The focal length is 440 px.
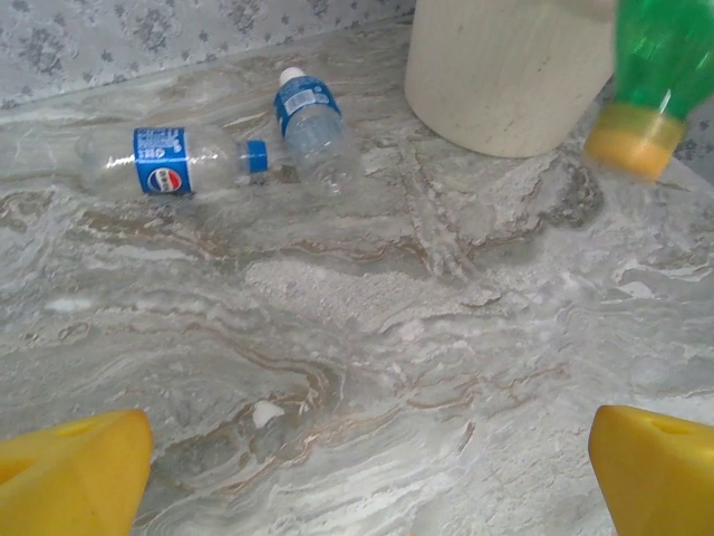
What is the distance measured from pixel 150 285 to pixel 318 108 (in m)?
0.221

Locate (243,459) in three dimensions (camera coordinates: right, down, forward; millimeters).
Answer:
(-80, 129, 295)

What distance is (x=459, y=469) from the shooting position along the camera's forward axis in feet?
1.011

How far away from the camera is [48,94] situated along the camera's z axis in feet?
1.596

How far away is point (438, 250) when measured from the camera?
41.8 centimetres

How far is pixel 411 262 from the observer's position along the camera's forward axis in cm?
40.6

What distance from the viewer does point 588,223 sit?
18.28 inches

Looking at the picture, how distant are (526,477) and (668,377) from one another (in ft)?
0.548

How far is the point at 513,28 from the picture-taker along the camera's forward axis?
0.382 metres

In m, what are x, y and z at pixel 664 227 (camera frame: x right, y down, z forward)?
(0.333, -0.046, 0.478)

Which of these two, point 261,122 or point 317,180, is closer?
point 317,180

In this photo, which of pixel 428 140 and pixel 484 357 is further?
pixel 428 140

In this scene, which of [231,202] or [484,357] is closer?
[484,357]

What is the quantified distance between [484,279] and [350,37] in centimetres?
42.0

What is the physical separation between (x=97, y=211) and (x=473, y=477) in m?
0.385

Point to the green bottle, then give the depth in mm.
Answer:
[661,61], 151 mm

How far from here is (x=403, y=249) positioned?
413 millimetres

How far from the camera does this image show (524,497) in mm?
303
